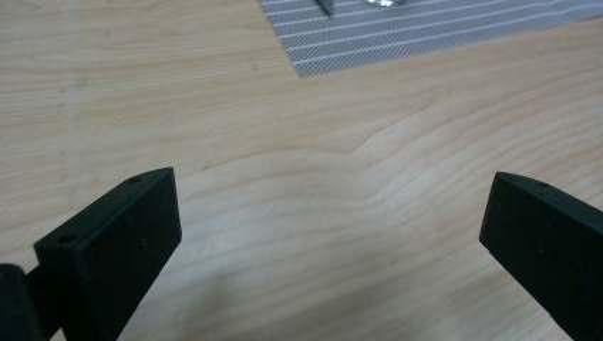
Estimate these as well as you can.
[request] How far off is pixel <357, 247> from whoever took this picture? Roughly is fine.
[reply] around 13 cm
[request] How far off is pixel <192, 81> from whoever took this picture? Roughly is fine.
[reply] around 17 cm
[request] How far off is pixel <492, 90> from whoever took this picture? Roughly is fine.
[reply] around 18 cm
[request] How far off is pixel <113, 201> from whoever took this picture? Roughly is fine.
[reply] around 7 cm
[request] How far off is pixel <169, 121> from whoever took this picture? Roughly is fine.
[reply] around 15 cm
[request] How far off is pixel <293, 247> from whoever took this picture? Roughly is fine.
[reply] around 12 cm
